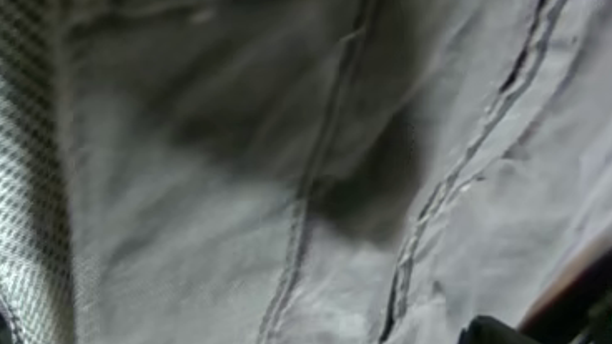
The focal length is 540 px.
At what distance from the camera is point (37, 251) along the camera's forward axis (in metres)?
0.084

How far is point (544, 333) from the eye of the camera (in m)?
0.479

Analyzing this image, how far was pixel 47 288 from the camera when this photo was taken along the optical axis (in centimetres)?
8.9

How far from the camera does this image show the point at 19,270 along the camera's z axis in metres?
0.084

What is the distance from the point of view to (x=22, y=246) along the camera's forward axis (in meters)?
0.082

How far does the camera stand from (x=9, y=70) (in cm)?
6.6

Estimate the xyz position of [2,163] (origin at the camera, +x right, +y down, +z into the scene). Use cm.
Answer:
(-4.3, -0.1, 7.2)

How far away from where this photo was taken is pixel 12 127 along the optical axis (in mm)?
70

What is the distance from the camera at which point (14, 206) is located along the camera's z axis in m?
0.077

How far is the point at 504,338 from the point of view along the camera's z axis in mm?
88

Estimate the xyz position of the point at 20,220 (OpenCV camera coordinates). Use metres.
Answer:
(-0.044, 0.008, 0.079)
